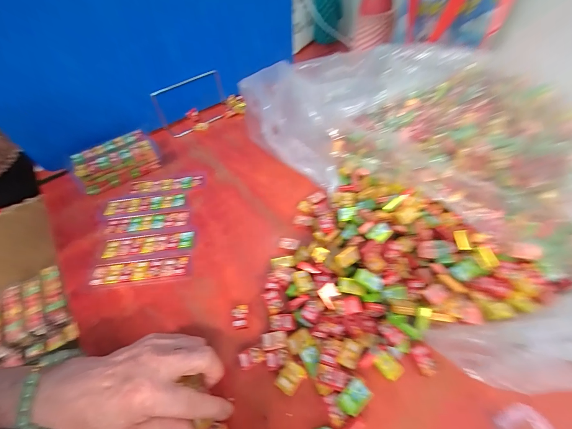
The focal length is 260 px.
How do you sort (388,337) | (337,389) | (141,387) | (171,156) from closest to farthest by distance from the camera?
(141,387), (337,389), (388,337), (171,156)

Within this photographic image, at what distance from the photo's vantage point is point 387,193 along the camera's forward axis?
1.141ft

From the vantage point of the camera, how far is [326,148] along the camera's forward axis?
0.409m

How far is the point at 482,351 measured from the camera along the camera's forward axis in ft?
0.775

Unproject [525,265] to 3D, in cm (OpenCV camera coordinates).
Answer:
(27.5, 5.9, 29.5)

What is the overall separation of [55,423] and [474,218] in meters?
0.462

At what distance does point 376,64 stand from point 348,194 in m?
0.185

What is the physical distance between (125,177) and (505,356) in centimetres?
56.1

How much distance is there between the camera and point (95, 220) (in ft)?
1.307

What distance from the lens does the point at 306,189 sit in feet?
1.363

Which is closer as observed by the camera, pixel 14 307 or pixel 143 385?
pixel 143 385

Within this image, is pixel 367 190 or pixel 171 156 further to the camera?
pixel 171 156

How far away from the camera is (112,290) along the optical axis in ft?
1.078

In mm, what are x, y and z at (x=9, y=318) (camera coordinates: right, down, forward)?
(-585, 219, 544)

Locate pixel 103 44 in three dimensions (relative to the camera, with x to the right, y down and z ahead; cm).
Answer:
(-29.7, -27.7, 41.8)

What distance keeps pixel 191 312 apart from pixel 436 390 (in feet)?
0.882

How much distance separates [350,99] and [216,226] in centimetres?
27.6

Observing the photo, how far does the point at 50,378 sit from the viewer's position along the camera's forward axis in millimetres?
221

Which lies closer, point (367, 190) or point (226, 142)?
point (367, 190)

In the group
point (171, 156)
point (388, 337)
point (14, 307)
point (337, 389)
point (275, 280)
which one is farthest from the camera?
point (14, 307)

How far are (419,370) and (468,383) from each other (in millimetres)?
43

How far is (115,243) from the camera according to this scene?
0.363 metres

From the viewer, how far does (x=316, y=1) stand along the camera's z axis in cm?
78.3
